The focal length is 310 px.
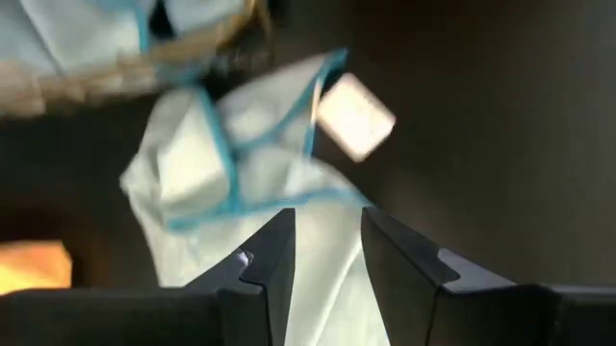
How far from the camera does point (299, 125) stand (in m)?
0.237

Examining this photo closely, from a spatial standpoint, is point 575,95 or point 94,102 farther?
point 94,102

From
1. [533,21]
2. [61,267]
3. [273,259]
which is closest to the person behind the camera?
[273,259]

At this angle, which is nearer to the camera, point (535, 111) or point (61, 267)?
point (535, 111)

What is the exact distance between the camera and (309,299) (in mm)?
244

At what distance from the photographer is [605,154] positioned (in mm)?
205

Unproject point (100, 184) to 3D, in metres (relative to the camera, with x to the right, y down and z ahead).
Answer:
(-0.188, 0.010, 0.282)

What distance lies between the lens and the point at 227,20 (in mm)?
178

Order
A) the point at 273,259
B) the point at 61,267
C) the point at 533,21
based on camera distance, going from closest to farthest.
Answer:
the point at 273,259, the point at 533,21, the point at 61,267

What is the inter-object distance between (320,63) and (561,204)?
0.642 ft

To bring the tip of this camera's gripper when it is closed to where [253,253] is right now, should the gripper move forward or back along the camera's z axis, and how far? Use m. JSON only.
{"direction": "back", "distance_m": 0.039}

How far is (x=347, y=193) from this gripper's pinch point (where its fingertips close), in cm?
13.1

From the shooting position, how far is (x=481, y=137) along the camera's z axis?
21.9 centimetres

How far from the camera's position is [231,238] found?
0.845 feet

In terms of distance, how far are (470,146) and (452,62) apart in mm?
60

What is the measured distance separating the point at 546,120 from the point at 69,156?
0.388m

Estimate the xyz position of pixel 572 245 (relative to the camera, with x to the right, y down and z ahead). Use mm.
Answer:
(185, 50, 215)

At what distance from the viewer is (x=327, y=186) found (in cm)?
24.0

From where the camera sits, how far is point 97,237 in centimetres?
29.1

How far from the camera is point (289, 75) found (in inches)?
9.22

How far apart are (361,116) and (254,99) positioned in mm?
82

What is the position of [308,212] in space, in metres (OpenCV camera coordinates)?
(0.001, 0.030, 0.244)

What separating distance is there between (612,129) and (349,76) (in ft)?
0.577

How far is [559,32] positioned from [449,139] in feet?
0.310

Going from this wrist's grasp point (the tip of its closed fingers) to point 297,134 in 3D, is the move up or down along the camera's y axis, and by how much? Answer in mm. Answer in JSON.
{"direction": "up", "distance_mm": 48}

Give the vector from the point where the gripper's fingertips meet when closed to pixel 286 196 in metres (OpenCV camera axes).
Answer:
(-0.027, -0.001, 0.136)

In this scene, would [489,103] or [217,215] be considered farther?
[217,215]
